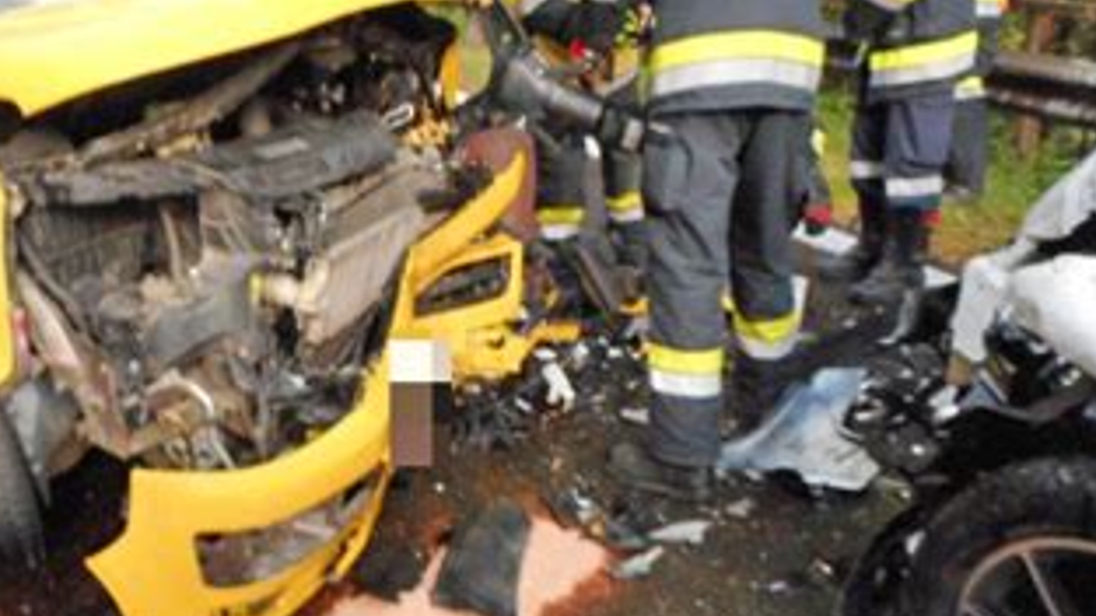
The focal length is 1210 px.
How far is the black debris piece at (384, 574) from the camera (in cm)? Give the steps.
Edges: (351, 571), (425, 570)
Physical span: about 18.8 cm
Span in pixels = sqrt((425 - 351)^2 + (571 - 570)^2) = 74 px
Depth = focal length * physical span / span in pixels = 1210 * 18.8 / 74 = 307.4 cm
